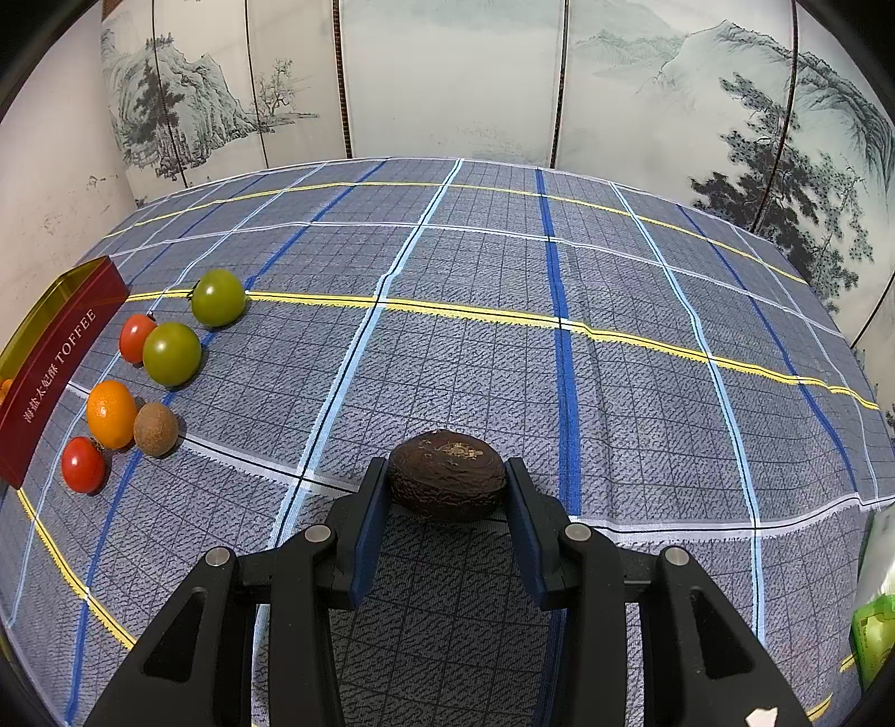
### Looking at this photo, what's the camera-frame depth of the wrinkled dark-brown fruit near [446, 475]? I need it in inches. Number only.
4.0

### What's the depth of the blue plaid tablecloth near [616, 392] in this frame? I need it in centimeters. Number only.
15.2

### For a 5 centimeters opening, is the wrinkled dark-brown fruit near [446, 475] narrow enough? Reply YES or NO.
YES

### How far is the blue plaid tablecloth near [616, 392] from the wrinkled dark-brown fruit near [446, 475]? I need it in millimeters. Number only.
99

